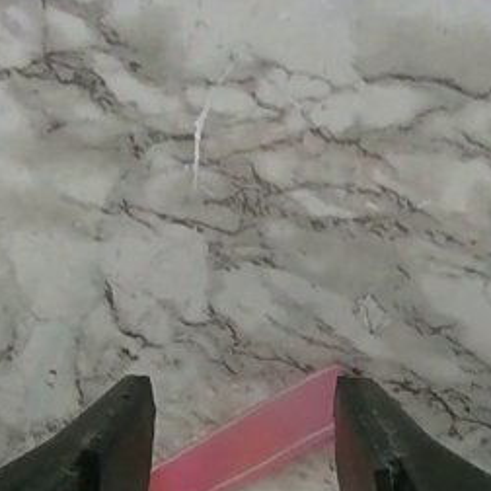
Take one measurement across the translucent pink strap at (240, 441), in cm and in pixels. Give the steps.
Real size ~ 2.0 cm
Endpoints: (230, 421), (259, 479)
Size in pixels = sqrt((259 - 230)**2 + (479 - 421)**2) = 65 px
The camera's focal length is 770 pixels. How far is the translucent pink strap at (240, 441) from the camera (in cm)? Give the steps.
Depth = focal length * real size / size in pixels = 770 * 2.0 / 65 = 23.7 cm
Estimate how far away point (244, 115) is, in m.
0.24
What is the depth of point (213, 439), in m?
0.24
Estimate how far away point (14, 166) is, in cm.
27.4
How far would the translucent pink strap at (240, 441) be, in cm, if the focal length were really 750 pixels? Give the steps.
Depth = focal length * real size / size in pixels = 750 * 2.0 / 65 = 23.1 cm
